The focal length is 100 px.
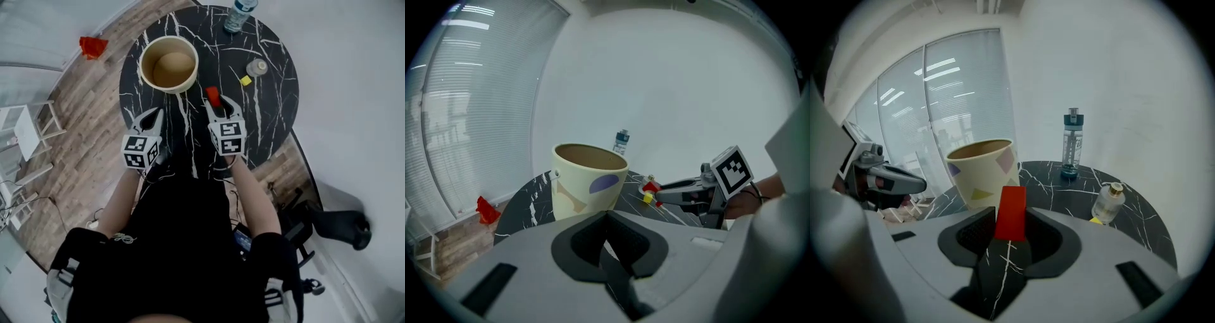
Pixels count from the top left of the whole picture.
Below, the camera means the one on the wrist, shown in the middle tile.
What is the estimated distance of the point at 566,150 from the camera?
0.251 metres

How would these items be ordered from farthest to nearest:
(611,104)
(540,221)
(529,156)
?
(529,156), (611,104), (540,221)

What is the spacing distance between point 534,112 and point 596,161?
105.6 centimetres

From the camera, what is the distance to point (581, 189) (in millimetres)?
149

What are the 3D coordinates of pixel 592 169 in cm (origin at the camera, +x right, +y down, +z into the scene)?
(-2.3, 1.1, 14.0)

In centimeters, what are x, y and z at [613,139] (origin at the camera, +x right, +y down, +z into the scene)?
(4.6, -19.1, 78.8)

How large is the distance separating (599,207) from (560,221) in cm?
11.4

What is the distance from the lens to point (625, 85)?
0.653 metres

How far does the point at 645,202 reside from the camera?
0.388m

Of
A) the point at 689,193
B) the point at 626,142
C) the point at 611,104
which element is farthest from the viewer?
the point at 611,104

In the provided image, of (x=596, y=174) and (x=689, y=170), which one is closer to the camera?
(x=596, y=174)

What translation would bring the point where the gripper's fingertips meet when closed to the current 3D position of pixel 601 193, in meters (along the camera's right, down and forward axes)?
(-0.018, 0.001, 0.050)

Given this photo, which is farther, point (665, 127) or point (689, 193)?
point (665, 127)

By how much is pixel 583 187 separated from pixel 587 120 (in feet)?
2.669

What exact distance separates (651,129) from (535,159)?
1.304m

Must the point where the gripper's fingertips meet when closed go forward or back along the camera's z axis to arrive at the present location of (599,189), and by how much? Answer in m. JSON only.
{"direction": "forward", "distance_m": 0.045}

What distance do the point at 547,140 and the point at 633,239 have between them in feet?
4.202

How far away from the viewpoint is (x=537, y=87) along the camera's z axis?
2.352ft

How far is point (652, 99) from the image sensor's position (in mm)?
612

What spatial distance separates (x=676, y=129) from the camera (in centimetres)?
59.2

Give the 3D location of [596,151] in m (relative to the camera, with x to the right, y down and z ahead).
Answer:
(-0.035, -0.032, 0.300)

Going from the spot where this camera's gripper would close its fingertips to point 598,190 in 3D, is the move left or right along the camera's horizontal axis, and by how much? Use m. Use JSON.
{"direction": "left", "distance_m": 0.023}

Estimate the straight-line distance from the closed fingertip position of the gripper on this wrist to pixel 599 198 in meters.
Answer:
0.059

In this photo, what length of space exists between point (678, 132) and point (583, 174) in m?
0.749

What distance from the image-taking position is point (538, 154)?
104.5 centimetres

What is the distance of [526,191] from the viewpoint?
26.0cm

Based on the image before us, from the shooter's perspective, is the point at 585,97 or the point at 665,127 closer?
the point at 665,127
